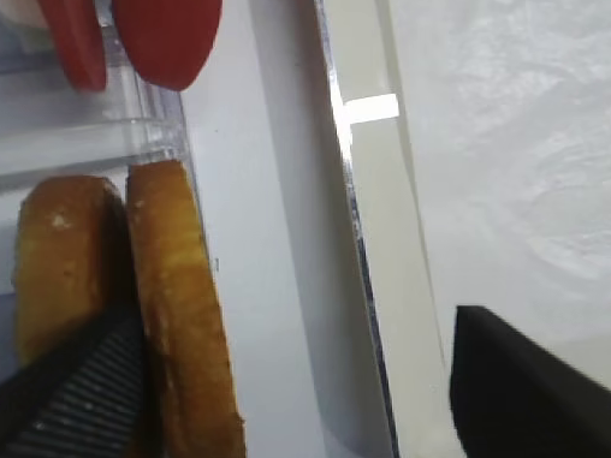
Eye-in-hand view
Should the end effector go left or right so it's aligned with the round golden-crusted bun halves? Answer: Left.
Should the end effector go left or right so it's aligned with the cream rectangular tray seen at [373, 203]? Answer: Right.
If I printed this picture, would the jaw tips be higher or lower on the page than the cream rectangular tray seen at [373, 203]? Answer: Lower.
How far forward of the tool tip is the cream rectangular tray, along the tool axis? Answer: 11.8 cm.
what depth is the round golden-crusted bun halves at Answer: 12.4 cm.
